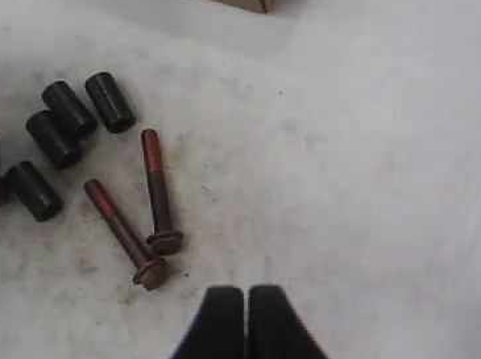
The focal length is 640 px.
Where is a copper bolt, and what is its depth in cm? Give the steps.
Location: (152, 268)
Edges: (89, 198), (160, 285)
Span in pixels = sqrt((160 - 89)^2 + (285 - 198)^2) = 112 px
Actual span: about 6.6 cm
Distance = focal length * actual span / span in pixels = 640 * 6.6 / 112 = 37.7 cm
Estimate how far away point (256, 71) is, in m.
0.38
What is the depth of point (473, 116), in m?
0.35
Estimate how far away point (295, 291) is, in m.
0.34
